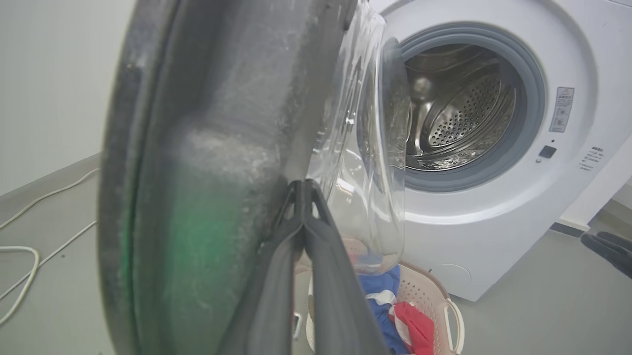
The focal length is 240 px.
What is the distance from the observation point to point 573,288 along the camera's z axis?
2.657ft

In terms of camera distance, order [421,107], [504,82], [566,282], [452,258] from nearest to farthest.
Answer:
[504,82], [421,107], [452,258], [566,282]

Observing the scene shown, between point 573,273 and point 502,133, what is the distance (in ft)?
2.88

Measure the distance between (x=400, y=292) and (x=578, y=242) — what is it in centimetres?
108.2

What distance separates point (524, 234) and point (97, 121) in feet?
4.26

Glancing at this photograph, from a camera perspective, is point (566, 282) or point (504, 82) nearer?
point (504, 82)

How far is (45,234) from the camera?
64.4cm

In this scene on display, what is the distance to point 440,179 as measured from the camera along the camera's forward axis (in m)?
0.56

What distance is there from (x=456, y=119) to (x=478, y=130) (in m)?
0.05

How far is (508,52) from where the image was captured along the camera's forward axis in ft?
1.32

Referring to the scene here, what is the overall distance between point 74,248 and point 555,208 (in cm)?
117.6

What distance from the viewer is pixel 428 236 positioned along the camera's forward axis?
0.61 metres

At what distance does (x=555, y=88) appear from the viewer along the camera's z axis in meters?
0.41

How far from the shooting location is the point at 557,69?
0.39 meters

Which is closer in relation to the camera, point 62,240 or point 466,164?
point 466,164

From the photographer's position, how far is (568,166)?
44.2 cm

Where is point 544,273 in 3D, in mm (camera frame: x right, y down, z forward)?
(857, 382, 852)

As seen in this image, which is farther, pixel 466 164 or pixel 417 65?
pixel 466 164

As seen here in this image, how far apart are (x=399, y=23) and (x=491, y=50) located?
16.7cm

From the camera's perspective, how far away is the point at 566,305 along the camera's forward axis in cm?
74.0

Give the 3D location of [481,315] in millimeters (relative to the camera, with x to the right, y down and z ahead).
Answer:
(482, 419, 674)

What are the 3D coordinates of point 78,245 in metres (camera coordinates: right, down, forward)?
(-0.654, 0.207, 0.641)

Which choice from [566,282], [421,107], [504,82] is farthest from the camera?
[566,282]
